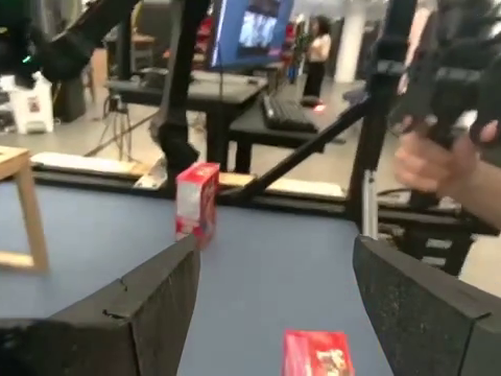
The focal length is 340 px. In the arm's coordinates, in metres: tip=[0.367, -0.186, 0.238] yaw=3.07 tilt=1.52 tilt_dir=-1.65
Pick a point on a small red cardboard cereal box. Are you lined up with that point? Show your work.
Small red cardboard cereal box: at (317, 355)
Spot straight below the gripper: below the image
Gap right in the image: about 0.051 m
Gap up in the image: about 0.067 m
Image right, in the arm's axes = (cos(yaw), sin(yaw)) = (cos(3.07), sin(3.07)) = (-0.997, 0.072)
Image up, in the arm's axes = (-sin(yaw), cos(yaw)) = (-0.072, -0.997)
Move = gap right * image right + gap up * image up = 0.051 * (-0.997, 0.072) + 0.067 * (-0.072, -0.997) = (-0.056, -0.063) m
Target = tip + move = (0.367, -0.186) + (-0.056, -0.063) = (0.311, -0.249) m
Distance to move = sqrt((-0.056)^2 + (-0.063)^2) = 0.084 m
Lined up (within 0.02 m)? 0.084 >= 0.02, so no
